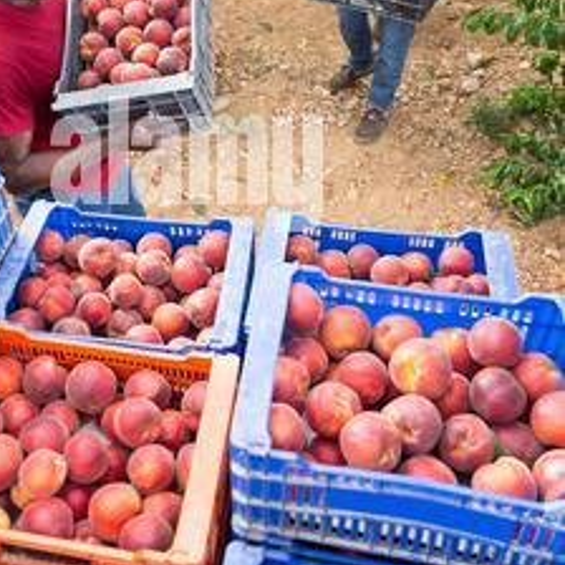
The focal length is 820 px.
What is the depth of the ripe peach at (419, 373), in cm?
185.8
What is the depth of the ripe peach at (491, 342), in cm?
191.0
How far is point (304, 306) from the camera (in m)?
1.99
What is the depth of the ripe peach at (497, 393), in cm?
184.0
